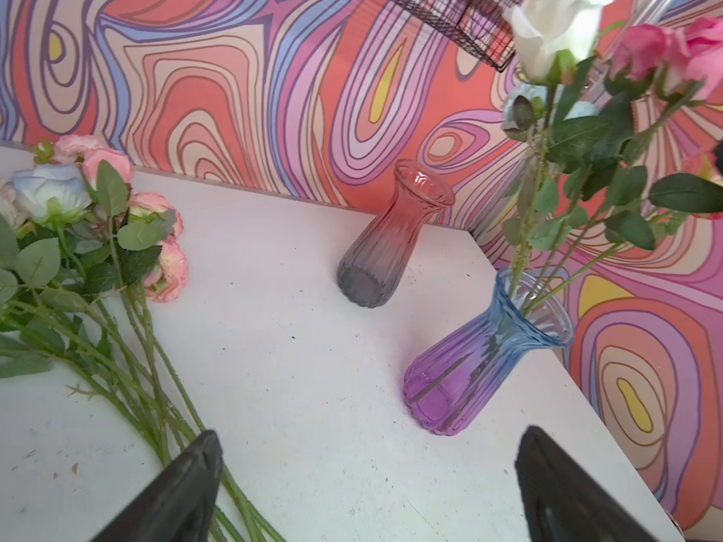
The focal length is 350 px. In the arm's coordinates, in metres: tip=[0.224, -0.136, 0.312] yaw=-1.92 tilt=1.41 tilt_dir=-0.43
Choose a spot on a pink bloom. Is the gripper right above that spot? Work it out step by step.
Pink bloom: pixel (166, 279)
Going straight down, the gripper lands: below the image
Gap right in the image ≈ -0.124 m
Gap up in the image ≈ 0.270 m
Image right, in the arm's axes = (cos(yaw), sin(yaw)) = (cos(-1.92), sin(-1.92)) = (-0.342, -0.940)
Image up, in the arm's axes = (-sin(yaw), cos(yaw)) = (0.940, -0.342)
Move = gap right × image right + gap up × image up = -0.124 × (-0.342, -0.940) + 0.270 × (0.940, -0.342) = (0.296, 0.024) m
Target = tip + move = (0.224, -0.136) + (0.296, 0.024) = (0.520, -0.112) m
Length of the move = √(0.296² + 0.024²) = 0.297 m
Lined up (within 0.02 m)? 0.297 ≥ 0.02, so no
